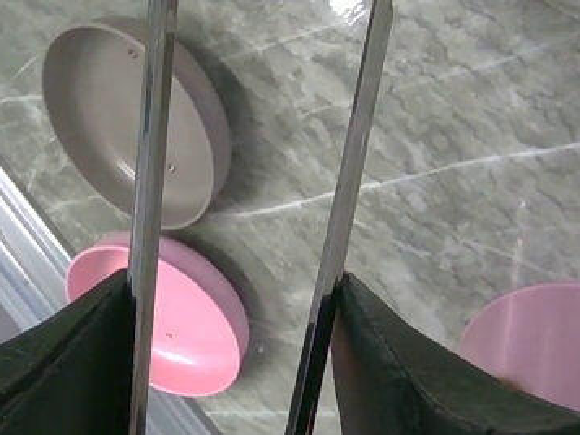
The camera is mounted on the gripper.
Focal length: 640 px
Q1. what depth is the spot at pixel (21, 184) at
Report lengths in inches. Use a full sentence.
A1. The spot at pixel (21, 184) appears at a camera distance of 15.8 inches.

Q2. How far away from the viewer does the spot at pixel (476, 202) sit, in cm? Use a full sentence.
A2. From the viewpoint of this photo, the spot at pixel (476, 202) is 28.5 centimeters away.

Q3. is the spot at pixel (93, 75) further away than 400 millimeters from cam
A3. no

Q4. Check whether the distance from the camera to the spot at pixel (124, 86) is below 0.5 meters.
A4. yes

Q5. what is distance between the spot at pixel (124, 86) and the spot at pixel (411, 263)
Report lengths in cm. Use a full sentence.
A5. In the real scene, the spot at pixel (124, 86) and the spot at pixel (411, 263) are separated by 17.2 centimeters, point to point.

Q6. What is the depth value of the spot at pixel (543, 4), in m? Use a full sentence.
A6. In camera coordinates, the spot at pixel (543, 4) has a depth of 0.245 meters.

